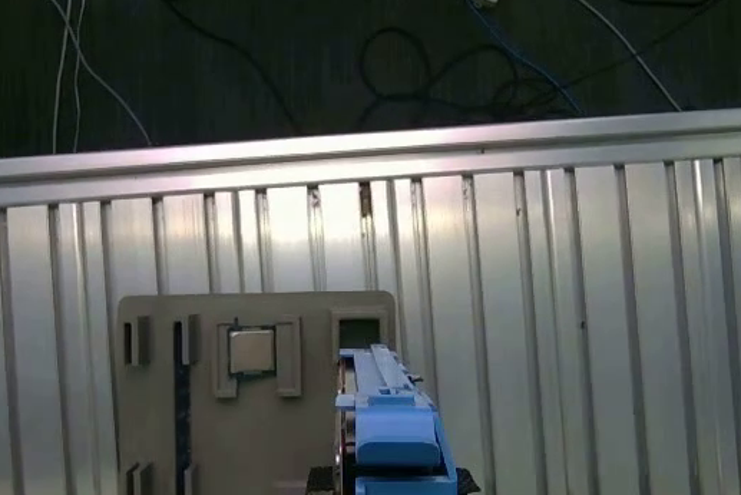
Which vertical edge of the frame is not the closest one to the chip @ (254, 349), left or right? right
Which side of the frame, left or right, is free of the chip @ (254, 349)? right
